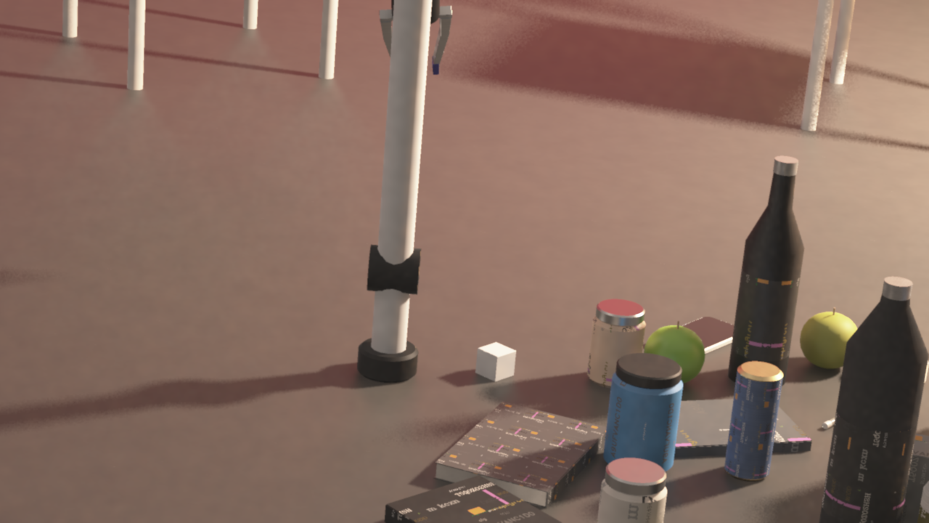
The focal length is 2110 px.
The estimated depth of the bottle @ (x=877, y=413) from the camera is 2.26 m.
The estimated depth of the jar @ (x=644, y=410) from the camera is 2.44 m.
The estimated depth of the book @ (x=524, y=452) from the camera is 2.46 m.
